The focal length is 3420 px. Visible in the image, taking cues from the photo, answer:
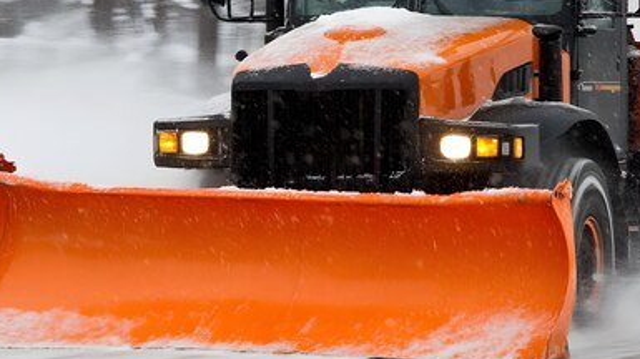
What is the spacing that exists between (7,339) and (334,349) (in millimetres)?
1651

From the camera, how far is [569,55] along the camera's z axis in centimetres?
1801

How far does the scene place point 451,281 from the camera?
1466cm

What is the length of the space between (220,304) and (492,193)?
5.50ft

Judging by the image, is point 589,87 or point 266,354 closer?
point 266,354

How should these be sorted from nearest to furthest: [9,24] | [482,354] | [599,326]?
[482,354], [599,326], [9,24]

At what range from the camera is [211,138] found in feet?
54.7

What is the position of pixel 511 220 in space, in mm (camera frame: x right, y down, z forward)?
(808, 172, 14453)

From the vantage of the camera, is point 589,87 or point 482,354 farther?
point 589,87

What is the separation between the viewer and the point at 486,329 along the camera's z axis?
1430 cm

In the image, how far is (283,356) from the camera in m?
14.7

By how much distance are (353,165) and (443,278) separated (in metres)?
1.45

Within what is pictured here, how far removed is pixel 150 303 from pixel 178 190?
0.54m

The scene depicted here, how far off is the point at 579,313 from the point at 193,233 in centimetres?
228

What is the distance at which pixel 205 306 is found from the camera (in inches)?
603

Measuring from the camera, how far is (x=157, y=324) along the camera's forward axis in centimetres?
1527

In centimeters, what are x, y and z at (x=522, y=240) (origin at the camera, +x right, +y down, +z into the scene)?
(86, 26, 1444)

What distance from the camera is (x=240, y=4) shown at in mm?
50746

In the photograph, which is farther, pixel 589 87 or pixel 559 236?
pixel 589 87

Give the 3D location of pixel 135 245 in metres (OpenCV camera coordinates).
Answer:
(-0.85, 0.30, 15.69)

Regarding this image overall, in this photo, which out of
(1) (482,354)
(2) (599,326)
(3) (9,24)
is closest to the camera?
(1) (482,354)

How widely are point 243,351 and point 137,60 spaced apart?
118ft

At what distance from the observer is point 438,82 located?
52.3ft
